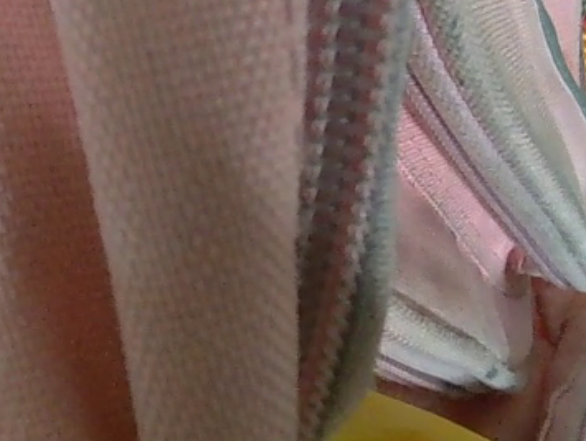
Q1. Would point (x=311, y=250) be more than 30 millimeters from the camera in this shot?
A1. yep

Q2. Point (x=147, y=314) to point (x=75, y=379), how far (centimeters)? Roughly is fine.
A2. 1 centimeter

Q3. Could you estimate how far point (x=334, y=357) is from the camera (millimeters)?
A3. 62 millimeters

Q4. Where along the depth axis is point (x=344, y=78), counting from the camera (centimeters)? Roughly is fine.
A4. 5 centimeters

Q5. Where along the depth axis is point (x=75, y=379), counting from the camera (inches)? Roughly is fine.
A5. 2 inches

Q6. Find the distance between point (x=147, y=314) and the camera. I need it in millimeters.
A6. 54 millimeters

